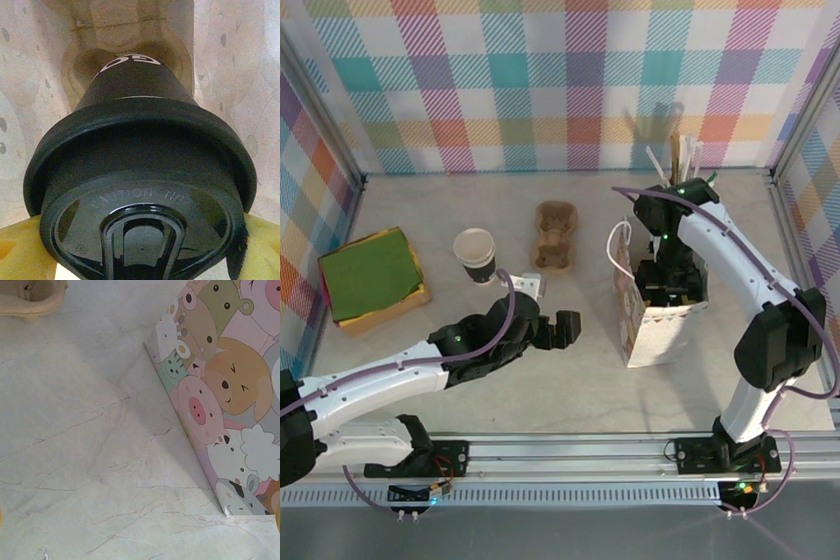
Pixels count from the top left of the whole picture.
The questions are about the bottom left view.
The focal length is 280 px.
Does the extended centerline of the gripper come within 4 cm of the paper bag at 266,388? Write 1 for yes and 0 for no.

0

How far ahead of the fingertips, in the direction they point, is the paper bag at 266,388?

11.5 cm

